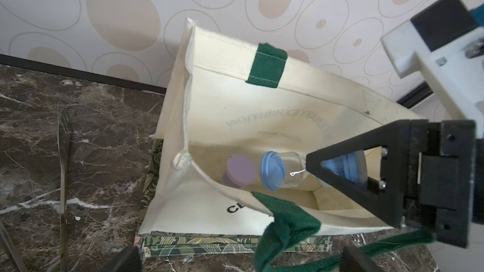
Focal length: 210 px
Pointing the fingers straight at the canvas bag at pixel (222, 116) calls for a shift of 0.8 in to the left and 0.0 in up.
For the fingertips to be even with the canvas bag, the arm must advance 6.7 in.
